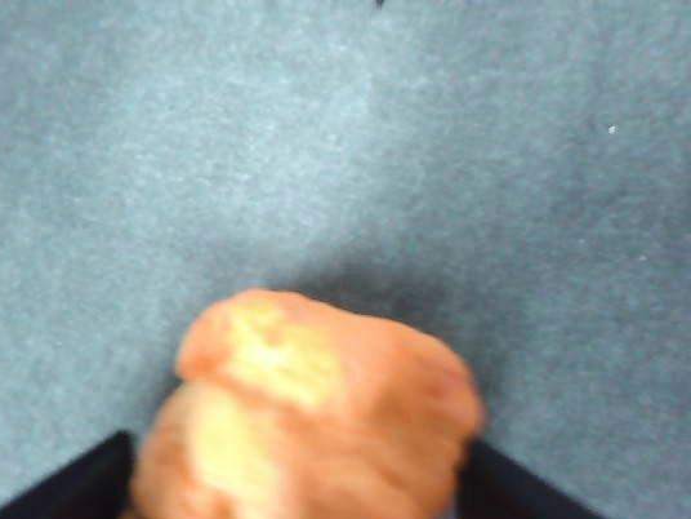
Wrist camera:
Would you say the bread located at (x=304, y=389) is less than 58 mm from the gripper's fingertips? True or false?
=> true
